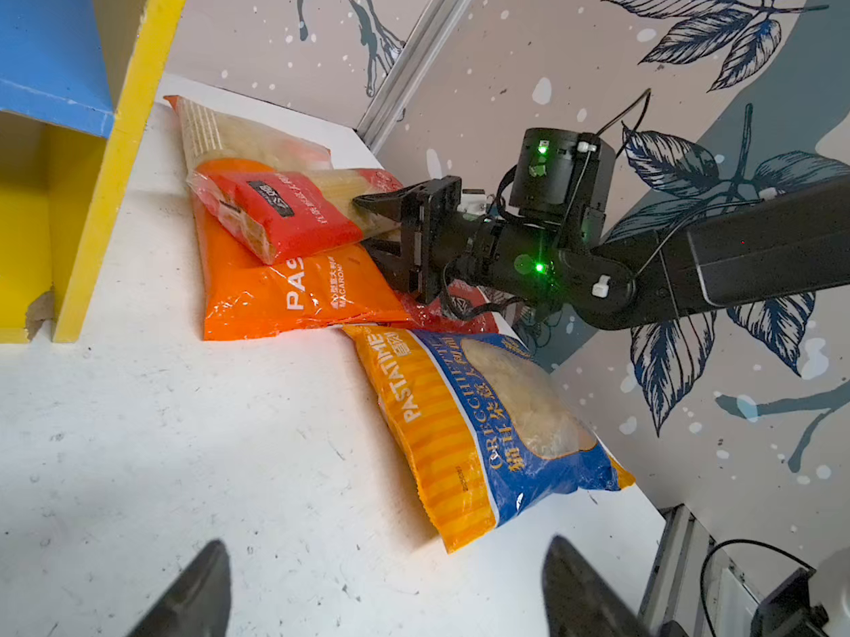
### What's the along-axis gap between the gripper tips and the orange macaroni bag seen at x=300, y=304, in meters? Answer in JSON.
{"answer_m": 0.269}

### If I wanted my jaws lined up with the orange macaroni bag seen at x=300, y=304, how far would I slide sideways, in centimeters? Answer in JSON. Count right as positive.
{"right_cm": -6.4}

